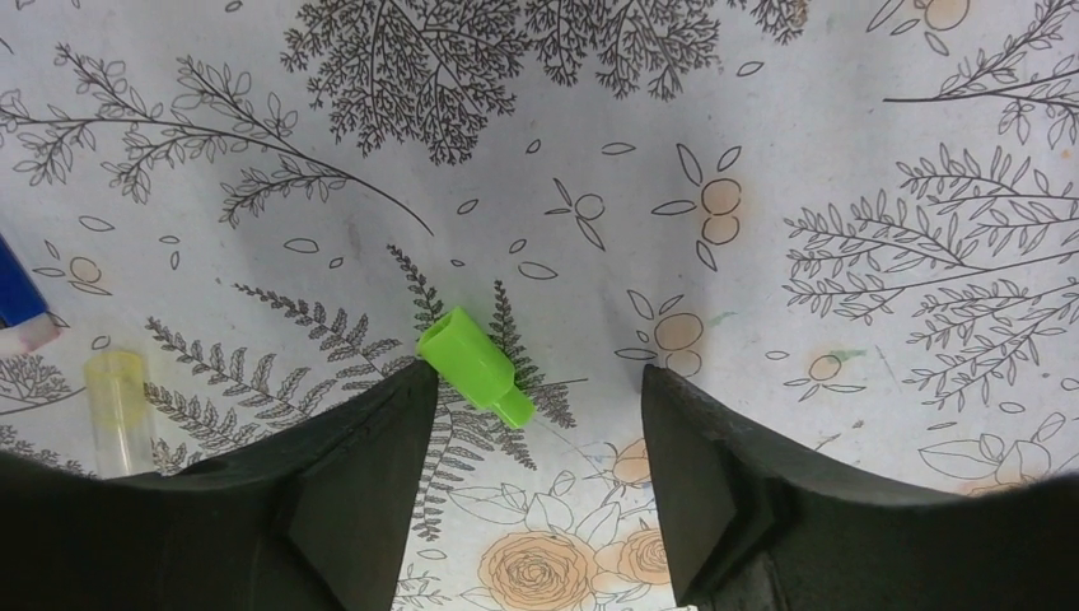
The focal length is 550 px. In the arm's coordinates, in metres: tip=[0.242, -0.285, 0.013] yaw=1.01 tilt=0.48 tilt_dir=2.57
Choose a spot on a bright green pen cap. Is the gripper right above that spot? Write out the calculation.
Bright green pen cap: at (454, 346)
Where the gripper would land: (534, 375)
Error right in the image ≈ -0.020 m
Error up in the image ≈ 0.012 m
Image right, in the arm's axes = (cos(yaw), sin(yaw)) = (cos(1.01), sin(1.01)) = (0.532, 0.847)
Image up, in the arm's axes = (-sin(yaw), cos(yaw)) = (-0.847, 0.532)
Move = error right · image right + error up · image up = -0.020 · (0.532, 0.847) + 0.012 · (-0.847, 0.532) = (-0.021, -0.011) m
New position = tip + move = (0.242, -0.285) + (-0.021, -0.011) = (0.221, -0.296) m
Length of the move = √((-0.021)² + (-0.011)²) = 0.024 m
Lined up (within 0.02 m)? 0.024 ≥ 0.02, so no
